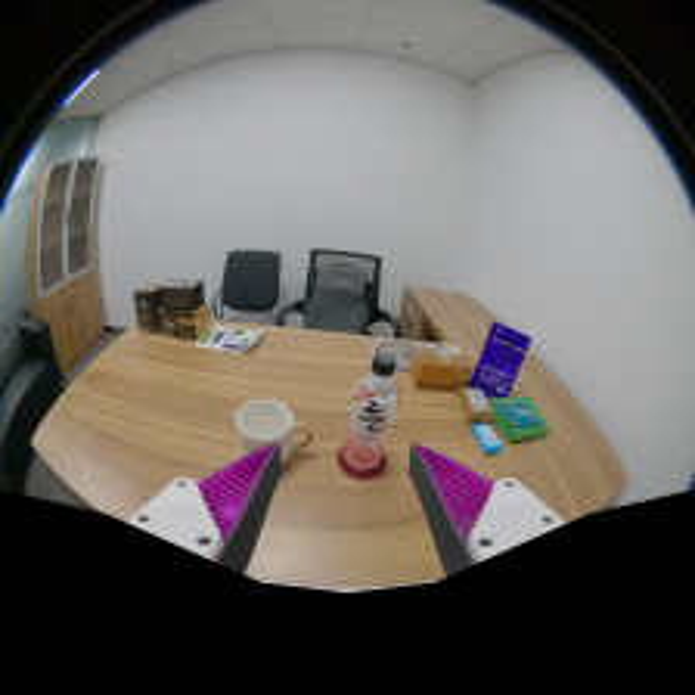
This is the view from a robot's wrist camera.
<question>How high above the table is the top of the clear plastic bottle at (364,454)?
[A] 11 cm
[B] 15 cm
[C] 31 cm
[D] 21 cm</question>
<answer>[D]</answer>
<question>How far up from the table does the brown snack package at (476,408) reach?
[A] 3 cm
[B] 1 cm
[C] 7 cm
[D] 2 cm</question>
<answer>[A]</answer>
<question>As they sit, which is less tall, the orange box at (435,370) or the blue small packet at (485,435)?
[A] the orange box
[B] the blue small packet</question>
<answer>[B]</answer>
